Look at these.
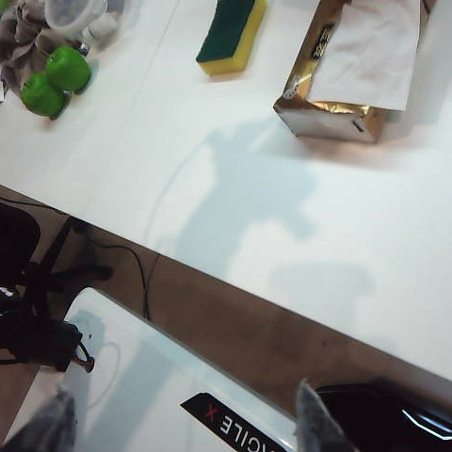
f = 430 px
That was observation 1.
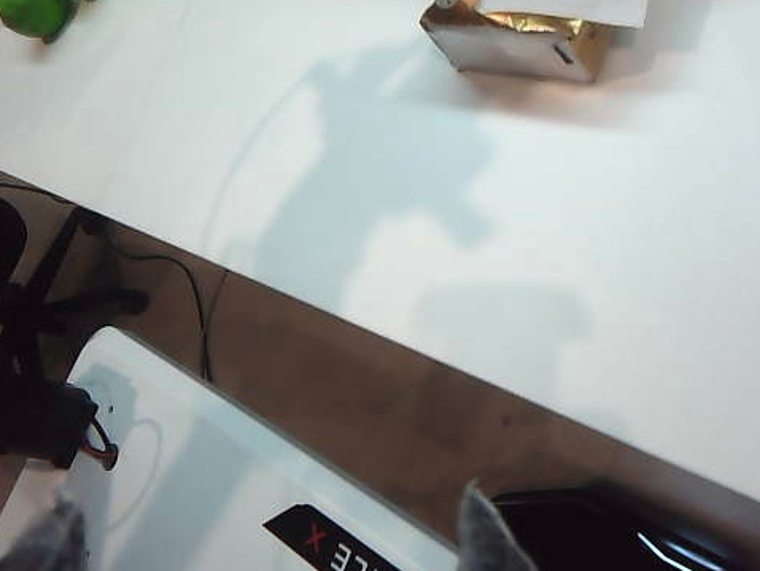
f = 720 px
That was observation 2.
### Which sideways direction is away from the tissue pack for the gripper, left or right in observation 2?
left

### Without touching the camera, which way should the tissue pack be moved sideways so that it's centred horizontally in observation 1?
left

